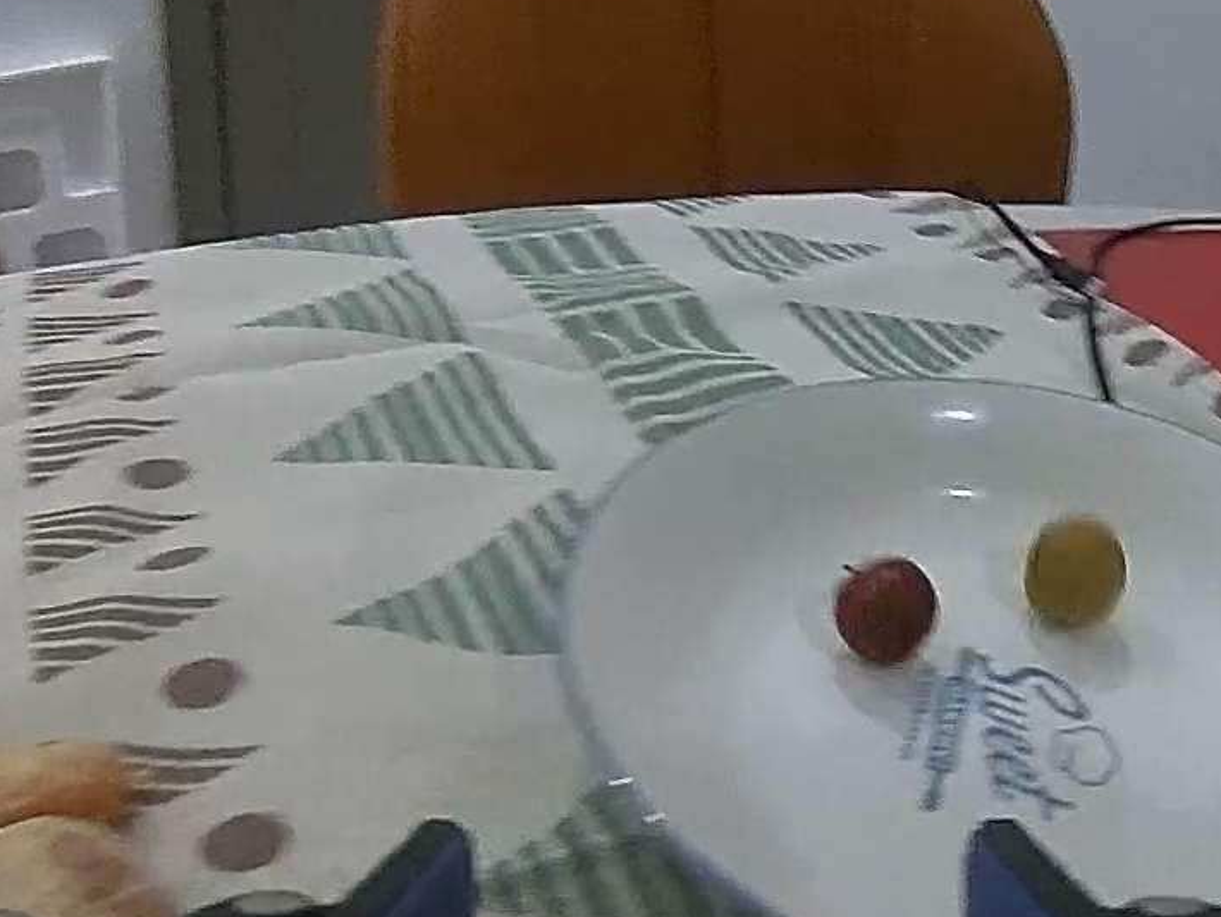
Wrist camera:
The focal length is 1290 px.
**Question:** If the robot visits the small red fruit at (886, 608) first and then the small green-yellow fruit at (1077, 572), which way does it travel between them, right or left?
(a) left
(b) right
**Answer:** (b) right

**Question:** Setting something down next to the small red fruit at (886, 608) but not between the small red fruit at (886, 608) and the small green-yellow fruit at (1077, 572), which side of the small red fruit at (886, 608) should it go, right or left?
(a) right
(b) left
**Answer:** (b) left

